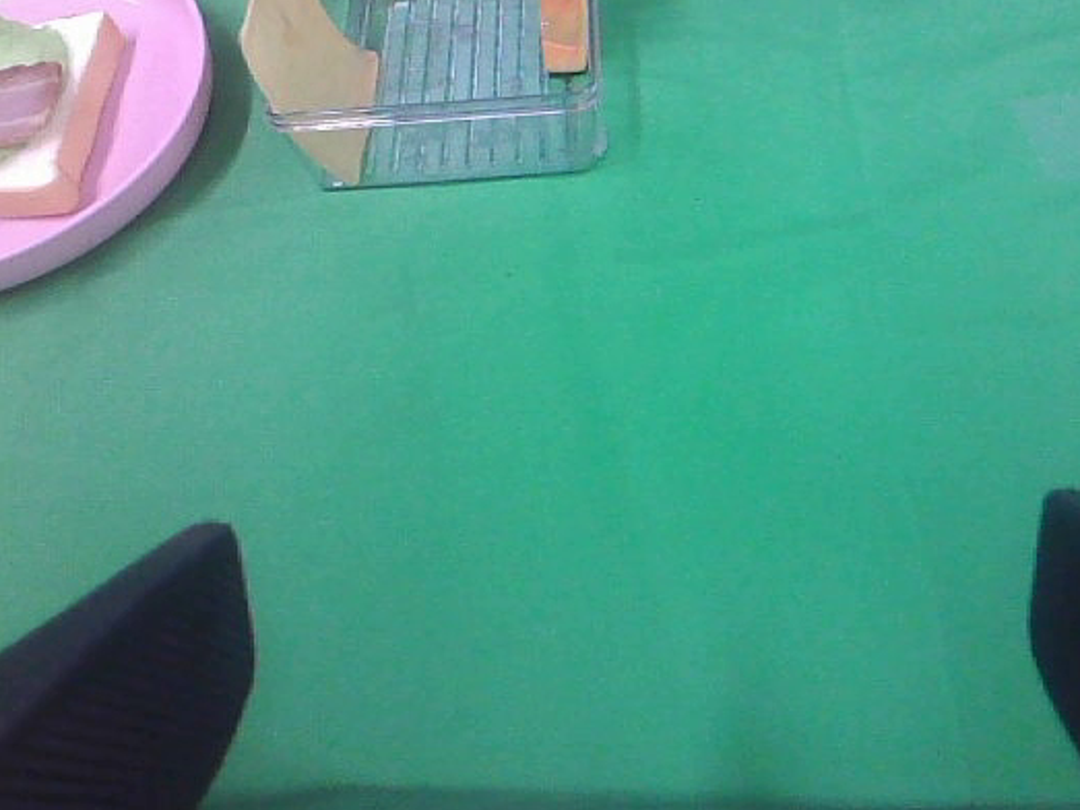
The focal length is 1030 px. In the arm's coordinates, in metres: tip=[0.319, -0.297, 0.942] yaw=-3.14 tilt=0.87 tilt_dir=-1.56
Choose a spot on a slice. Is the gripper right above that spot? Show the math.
Slice: at (38, 182)
Where the gripper would land: (608, 763)
Offset right in the picture ≈ -0.231 m
Offset up in the picture ≈ 0.217 m
Picture right, in the arm's axes = (cos(yaw), sin(yaw)) = (cos(-3.14), sin(-3.14)) = (-1.000, -0.002)
Picture up, in the arm's axes = (-sin(yaw), cos(yaw)) = (0.002, -1.000)
Move = offset right × picture right + offset up × picture up = -0.231 × (-1.000, -0.002) + 0.217 × (0.002, -1.000) = (0.231, -0.217) m
Target = tip + move = (0.319, -0.297) + (0.231, -0.217) = (0.550, -0.514) m
Length of the move = √(0.231² + (-0.217)²) = 0.317 m
Lined up (within 0.02 m)? 0.317 ≥ 0.02, so no
